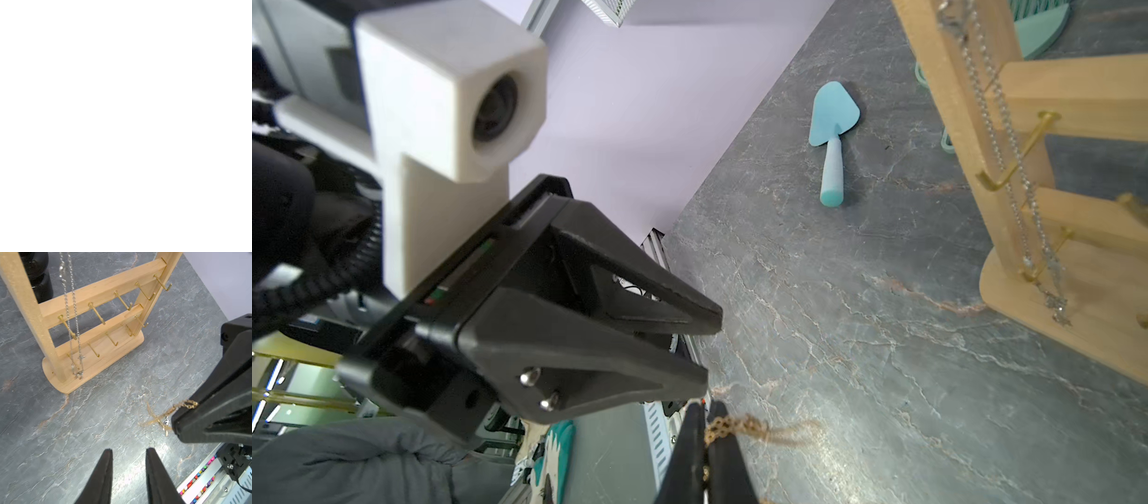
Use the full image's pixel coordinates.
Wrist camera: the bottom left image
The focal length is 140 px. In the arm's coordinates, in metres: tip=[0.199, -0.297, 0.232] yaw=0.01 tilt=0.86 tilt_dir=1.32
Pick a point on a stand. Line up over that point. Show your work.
Stand: at (98, 293)
Going straight down, the gripper lands at: (95, 440)
Gap right in the image ≈ -0.026 m, ignoring height (the point only appears right of the landing spot because of the viewpoint)
Gap up in the image ≈ 0.162 m
Image right, in the arm's axes = (cos(yaw), sin(yaw)) = (cos(0.01), sin(0.01)) = (1.000, 0.010)
Image up, in the arm's axes = (-sin(yaw), cos(yaw)) = (-0.010, 1.000)
Move = gap right × image right + gap up × image up = -0.026 × (1.000, 0.010) + 0.162 × (-0.010, 1.000) = (-0.028, 0.162) m
New position = tip + move = (0.199, -0.297) + (-0.028, 0.162) = (0.171, -0.135) m
Length of the move = √((-0.028)² + 0.162²) = 0.164 m
Already lined up (within 0.02 m)? 0.164 ≥ 0.02, so no
